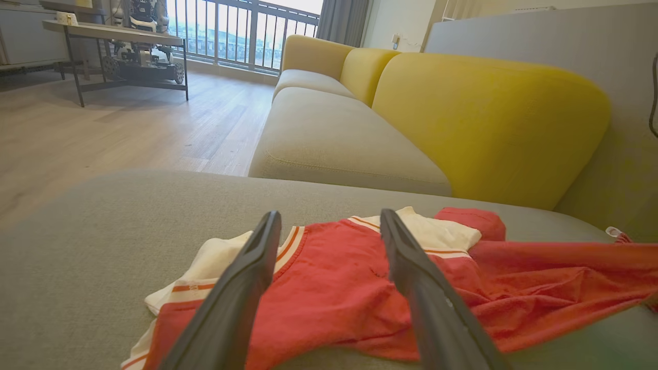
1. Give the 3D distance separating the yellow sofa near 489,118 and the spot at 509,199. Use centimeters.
21.9 centimeters.
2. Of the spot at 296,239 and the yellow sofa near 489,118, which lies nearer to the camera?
The spot at 296,239.
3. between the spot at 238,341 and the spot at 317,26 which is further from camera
The spot at 317,26.
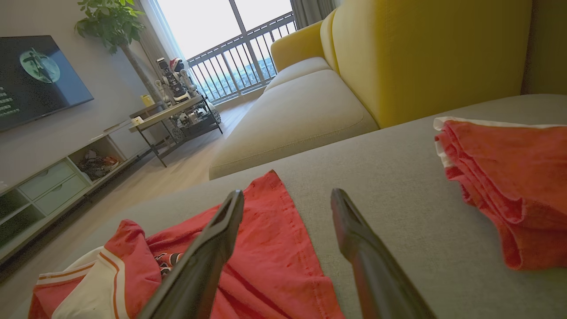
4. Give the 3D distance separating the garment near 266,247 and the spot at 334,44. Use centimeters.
126.4 centimeters.
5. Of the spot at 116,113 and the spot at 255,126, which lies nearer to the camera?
The spot at 255,126.
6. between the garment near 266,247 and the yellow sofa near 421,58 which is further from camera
The yellow sofa.
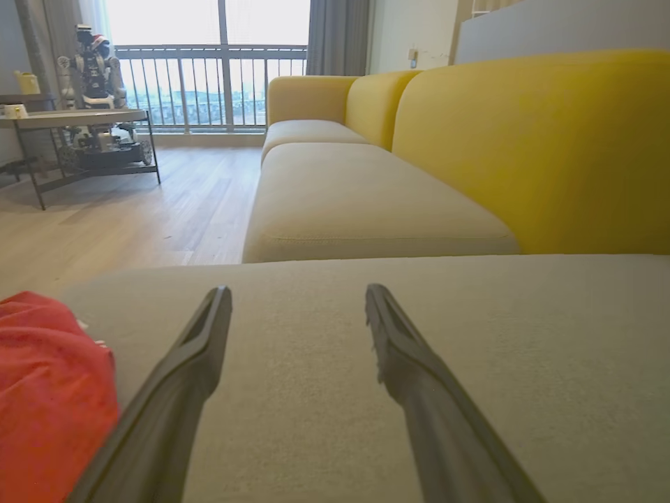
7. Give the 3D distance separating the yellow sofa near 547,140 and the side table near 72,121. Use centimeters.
182.9 centimeters.
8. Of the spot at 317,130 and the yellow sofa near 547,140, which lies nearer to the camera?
The yellow sofa near 547,140.
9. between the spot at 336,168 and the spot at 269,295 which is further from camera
The spot at 336,168.
